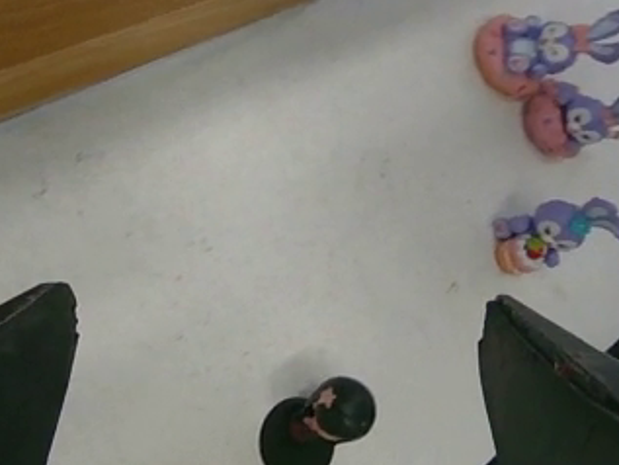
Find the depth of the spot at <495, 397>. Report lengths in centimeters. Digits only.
13.8

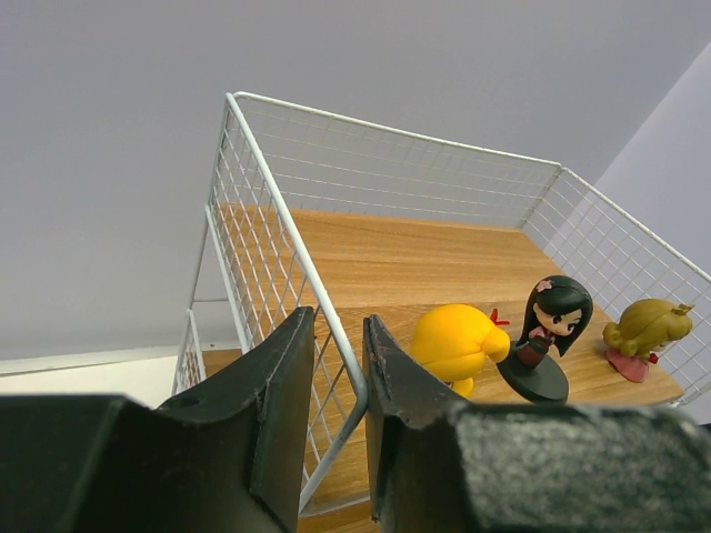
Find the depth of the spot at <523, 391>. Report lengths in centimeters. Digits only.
23.9

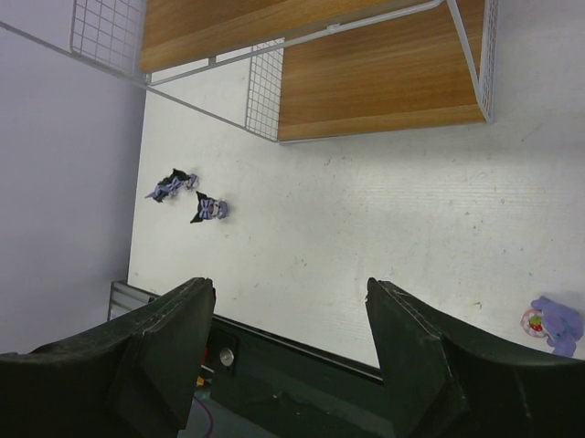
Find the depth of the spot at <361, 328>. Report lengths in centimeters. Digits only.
47.5

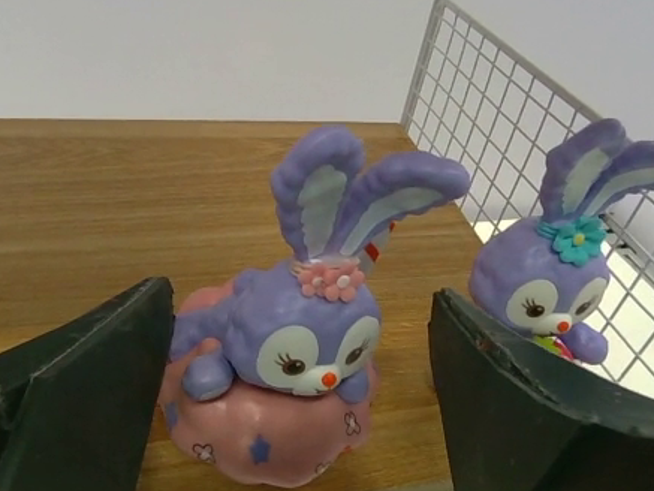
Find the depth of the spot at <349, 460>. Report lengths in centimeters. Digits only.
15.6

